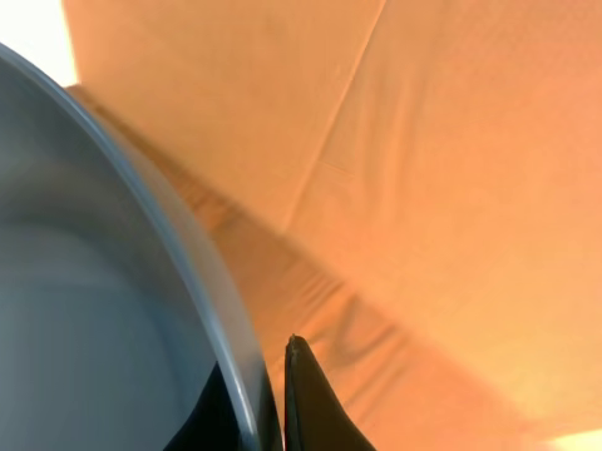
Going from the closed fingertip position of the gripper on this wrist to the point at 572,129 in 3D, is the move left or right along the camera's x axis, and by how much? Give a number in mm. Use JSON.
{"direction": "right", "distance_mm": 188}

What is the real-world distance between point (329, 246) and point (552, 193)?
0.817 ft

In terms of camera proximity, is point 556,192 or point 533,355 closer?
point 556,192

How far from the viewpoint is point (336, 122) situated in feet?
1.259

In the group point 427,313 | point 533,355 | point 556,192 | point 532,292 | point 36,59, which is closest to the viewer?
point 556,192

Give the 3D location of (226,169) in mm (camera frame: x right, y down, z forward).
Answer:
(-98, -73, 528)

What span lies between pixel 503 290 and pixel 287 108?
0.897ft

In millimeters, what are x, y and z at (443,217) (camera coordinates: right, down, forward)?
(131, -8, 387)

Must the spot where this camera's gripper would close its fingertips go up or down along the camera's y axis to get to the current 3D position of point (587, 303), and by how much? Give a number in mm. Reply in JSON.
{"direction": "down", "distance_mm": 32}

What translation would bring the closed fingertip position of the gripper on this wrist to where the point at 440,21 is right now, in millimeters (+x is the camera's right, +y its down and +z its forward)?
(102, -173, 188)

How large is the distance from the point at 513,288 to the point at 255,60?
32.7 cm

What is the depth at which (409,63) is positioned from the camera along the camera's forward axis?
0.312m

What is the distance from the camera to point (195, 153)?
541 millimetres

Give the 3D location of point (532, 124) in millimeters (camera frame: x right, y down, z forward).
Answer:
(161, -71, 294)

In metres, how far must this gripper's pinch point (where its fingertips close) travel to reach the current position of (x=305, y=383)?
0.024

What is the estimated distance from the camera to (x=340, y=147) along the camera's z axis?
40.1 centimetres

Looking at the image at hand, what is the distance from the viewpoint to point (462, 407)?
19.12 inches

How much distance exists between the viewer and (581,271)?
1.141 ft

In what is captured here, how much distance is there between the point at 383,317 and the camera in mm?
523

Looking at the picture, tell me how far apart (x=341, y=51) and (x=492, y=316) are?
0.997 feet

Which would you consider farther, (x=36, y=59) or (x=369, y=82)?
(x=36, y=59)

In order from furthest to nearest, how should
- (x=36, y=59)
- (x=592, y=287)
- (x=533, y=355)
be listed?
(x=36, y=59) → (x=533, y=355) → (x=592, y=287)

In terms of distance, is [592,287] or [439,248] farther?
[439,248]

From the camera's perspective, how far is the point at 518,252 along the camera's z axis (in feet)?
1.206

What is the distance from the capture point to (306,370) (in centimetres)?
7.8

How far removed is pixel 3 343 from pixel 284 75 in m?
0.318

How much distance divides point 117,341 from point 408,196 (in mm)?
314
